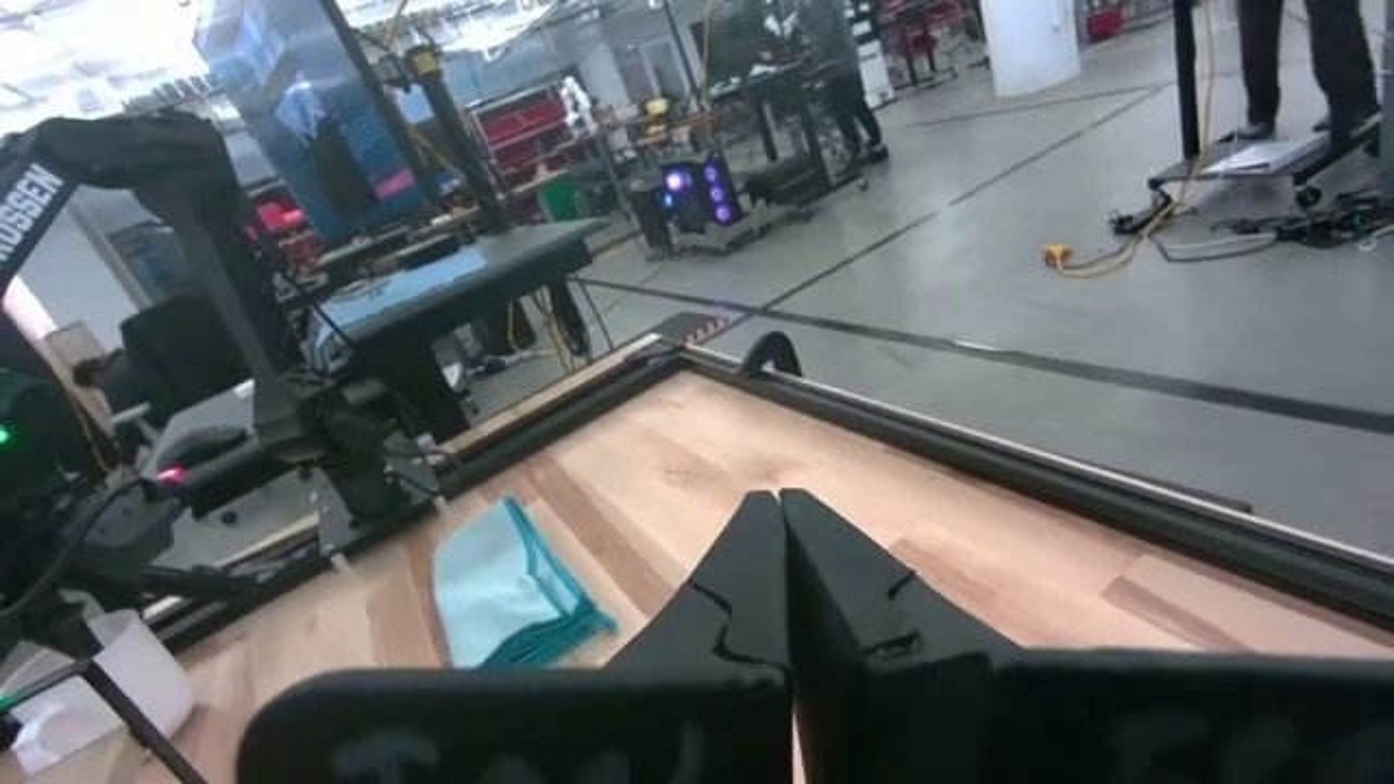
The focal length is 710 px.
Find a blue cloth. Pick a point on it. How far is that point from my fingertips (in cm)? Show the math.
Where the fingertips would meet: pixel (767, 515), depth ≈ 10.9 cm
Blue cloth: pixel (519, 613), depth ≈ 48.8 cm
Ahead = object depth - fingertip depth = 48.8 - 10.9 = 37.9 cm
Right of the fingertips ≈ -13.5 cm
Down from the fingertips ≈ 13.3 cm
Straight-line distance = sqrt(ahead^2 + right^2 + down^2) = sqrt(37.9^2 + (-13.5)^2 + 13.3^2) = 42.4 cm
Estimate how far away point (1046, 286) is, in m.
2.784
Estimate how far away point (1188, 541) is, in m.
0.361
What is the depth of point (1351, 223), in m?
2.343
